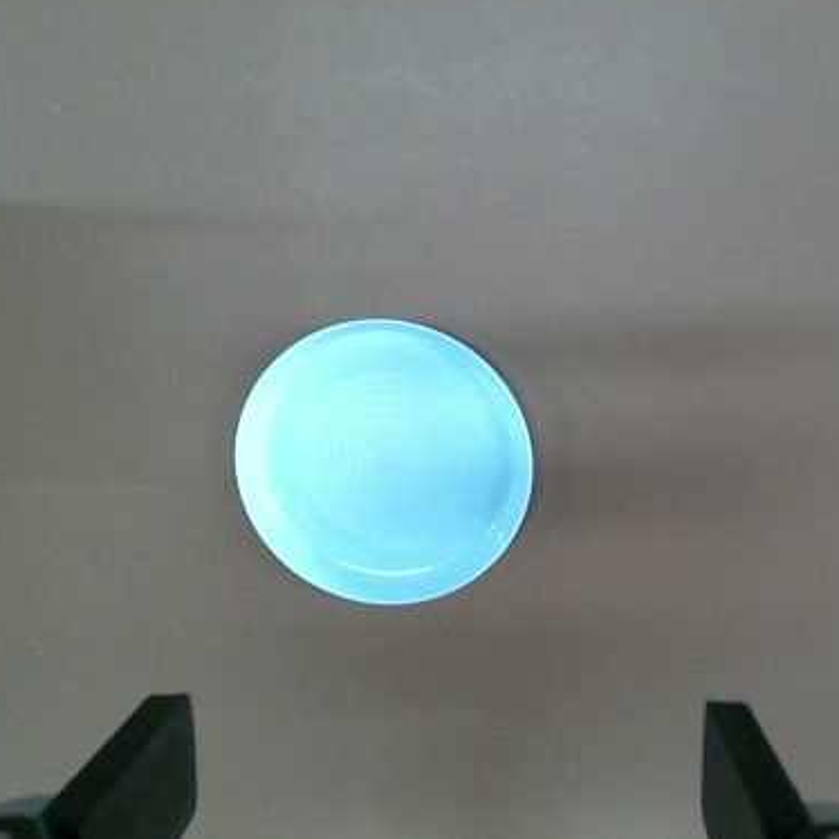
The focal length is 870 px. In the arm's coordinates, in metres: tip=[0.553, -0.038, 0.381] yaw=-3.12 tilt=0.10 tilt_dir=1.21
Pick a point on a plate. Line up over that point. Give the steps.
Plate: pixel (384, 458)
Where the gripper would land: (515, 372)
Gap right in the picture ≈ -0.083 m
Gap up in the picture ≈ -0.055 m
Picture right, in the arm's axes = (cos(yaw), sin(yaw)) = (cos(-3.12), sin(-3.12)) = (-1.000, -0.022)
Picture up, in the arm's axes = (-sin(yaw), cos(yaw)) = (0.022, -1.000)
Move = gap right · picture right + gap up · picture up = -0.083 · (-1.000, -0.022) + (-0.055) · (0.022, -1.000) = (0.082, 0.057) m
New position = tip + move = (0.553, -0.038) + (0.082, 0.057) = (0.635, 0.019) m
Length of the move = √(0.082² + 0.057²) = 0.100 m
Lined up before moving (within 0.02 m)? 0.100 ≥ 0.02, so no
